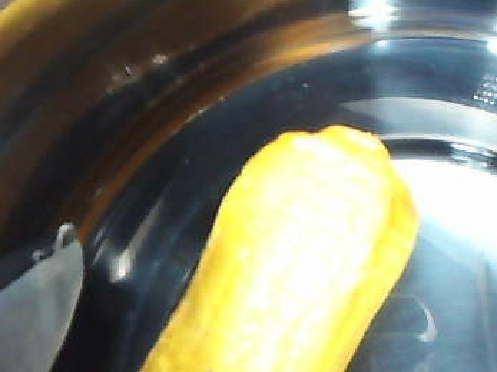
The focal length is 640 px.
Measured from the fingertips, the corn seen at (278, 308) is 15 millimeters away.
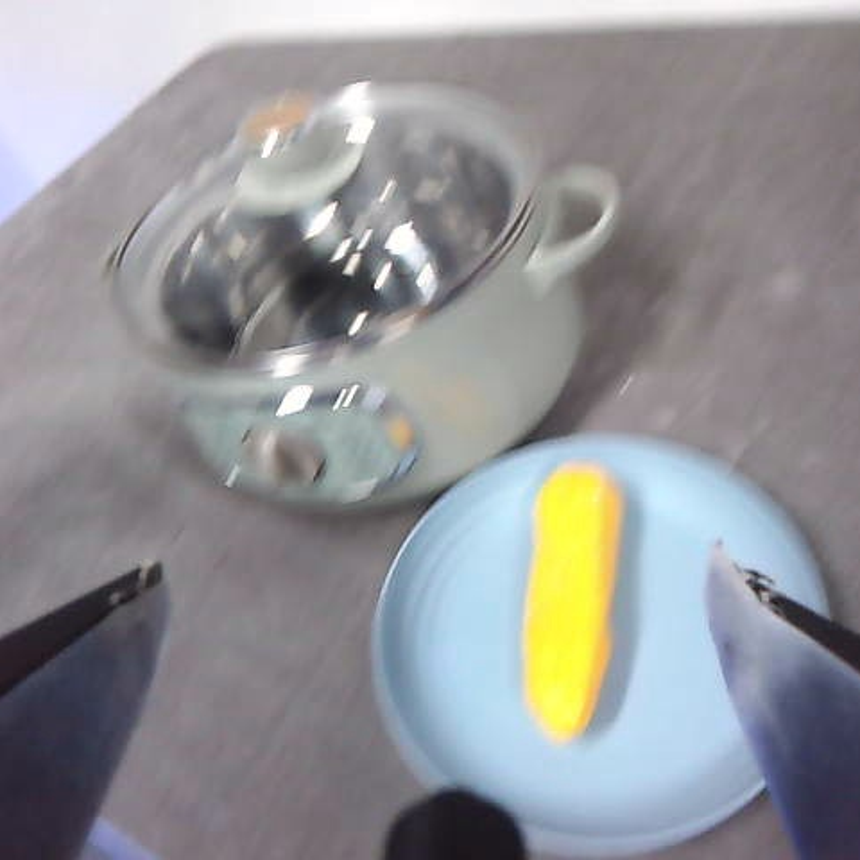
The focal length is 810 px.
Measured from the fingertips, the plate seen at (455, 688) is 263 millimeters away.
